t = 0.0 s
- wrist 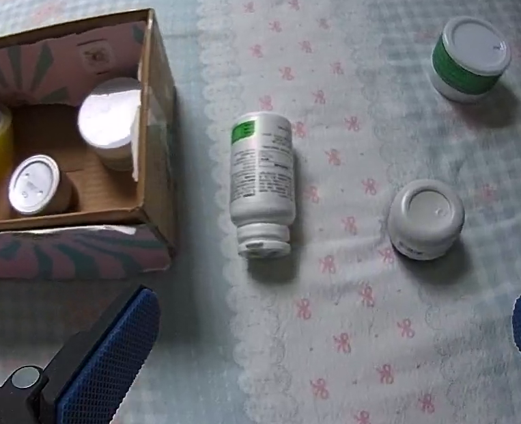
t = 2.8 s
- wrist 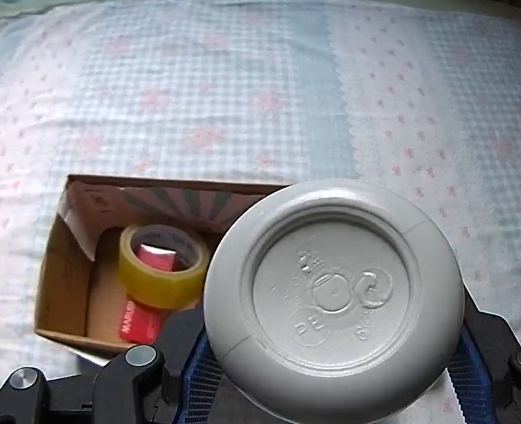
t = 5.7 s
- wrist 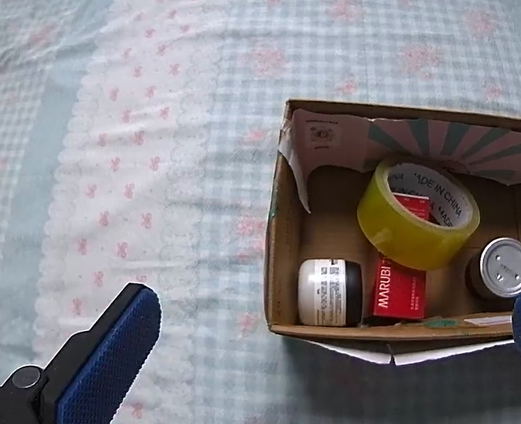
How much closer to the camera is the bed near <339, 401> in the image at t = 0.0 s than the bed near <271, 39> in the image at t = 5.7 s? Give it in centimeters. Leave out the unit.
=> 18.1
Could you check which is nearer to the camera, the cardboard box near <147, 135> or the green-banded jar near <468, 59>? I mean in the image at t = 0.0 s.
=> cardboard box
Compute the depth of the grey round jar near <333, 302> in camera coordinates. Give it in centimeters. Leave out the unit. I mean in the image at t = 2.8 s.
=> 7.8
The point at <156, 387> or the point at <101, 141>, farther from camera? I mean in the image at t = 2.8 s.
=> point at <101, 141>
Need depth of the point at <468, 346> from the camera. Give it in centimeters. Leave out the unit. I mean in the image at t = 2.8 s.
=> 7.6
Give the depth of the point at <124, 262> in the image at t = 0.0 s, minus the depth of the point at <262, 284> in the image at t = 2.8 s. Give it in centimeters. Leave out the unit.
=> 22.0
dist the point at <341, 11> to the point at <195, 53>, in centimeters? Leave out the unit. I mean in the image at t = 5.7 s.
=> 18.1
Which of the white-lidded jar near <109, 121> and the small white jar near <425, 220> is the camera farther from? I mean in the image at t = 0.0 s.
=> white-lidded jar
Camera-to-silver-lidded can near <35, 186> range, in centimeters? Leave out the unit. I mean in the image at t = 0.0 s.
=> 31.4
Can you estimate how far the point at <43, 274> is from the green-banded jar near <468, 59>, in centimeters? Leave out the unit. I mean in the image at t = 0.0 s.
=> 40.6
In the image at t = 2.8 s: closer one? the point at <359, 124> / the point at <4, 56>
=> point at <359, 124>
